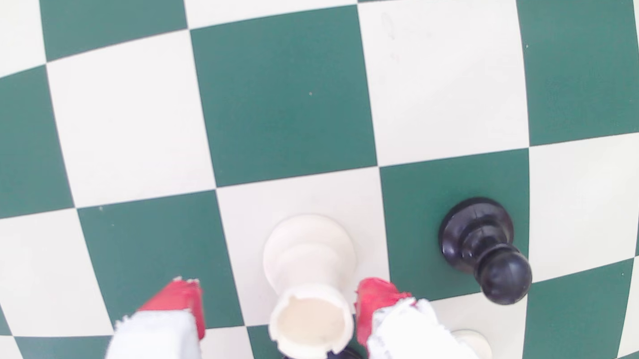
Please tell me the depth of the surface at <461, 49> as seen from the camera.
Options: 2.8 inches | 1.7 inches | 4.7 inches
4.7 inches
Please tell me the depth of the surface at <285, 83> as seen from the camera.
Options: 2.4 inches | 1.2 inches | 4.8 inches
4.8 inches
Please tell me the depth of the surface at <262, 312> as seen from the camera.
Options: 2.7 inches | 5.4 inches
5.4 inches
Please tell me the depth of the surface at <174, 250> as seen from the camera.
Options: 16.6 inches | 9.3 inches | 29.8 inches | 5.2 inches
5.2 inches
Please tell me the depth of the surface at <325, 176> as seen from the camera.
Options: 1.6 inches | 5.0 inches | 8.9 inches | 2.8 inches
5.0 inches
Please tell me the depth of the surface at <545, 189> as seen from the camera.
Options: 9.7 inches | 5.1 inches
5.1 inches
